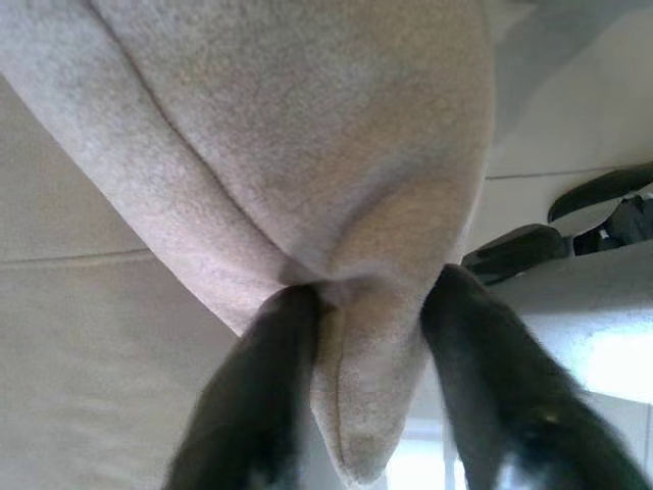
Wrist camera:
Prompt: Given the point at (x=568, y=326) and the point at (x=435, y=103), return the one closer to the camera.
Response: The point at (x=435, y=103)

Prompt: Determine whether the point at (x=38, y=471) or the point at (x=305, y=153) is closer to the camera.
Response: The point at (x=305, y=153)

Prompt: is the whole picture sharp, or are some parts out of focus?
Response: some parts are blurry, especially the gripper fingers

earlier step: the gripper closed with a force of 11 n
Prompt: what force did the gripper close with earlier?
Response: 11 n

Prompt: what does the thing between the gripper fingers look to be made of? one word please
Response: fabric

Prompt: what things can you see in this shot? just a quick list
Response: beige fabric, two dark gripper fingers, tiled floor, a black and grey object

